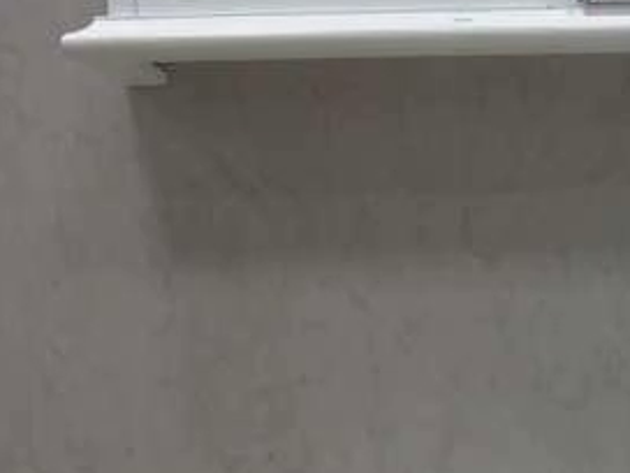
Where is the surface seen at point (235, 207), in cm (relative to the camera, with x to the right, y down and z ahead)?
(-5.6, -1.9, 64.1)

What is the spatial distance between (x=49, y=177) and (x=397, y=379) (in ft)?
0.935

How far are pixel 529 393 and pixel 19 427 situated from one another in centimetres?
37.1

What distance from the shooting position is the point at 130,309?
650 millimetres

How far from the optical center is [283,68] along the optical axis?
559 mm

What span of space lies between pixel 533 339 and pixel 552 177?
0.111 metres

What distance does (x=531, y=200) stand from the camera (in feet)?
2.045

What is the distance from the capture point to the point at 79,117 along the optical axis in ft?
2.132

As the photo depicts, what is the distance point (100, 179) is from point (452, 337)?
271mm

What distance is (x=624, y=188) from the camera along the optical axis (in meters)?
0.618

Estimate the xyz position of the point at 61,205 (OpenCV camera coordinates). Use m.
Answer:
(-0.181, -0.021, 0.653)

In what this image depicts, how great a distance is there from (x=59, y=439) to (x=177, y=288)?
0.144 m

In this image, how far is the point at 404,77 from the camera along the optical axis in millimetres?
629

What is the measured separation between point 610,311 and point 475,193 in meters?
0.123

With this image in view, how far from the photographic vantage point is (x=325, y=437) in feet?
2.096

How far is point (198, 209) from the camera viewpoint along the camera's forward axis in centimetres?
64.4

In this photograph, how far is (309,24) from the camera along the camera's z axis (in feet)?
1.676

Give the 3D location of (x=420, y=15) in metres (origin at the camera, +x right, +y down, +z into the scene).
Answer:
(0.058, -0.122, 0.520)
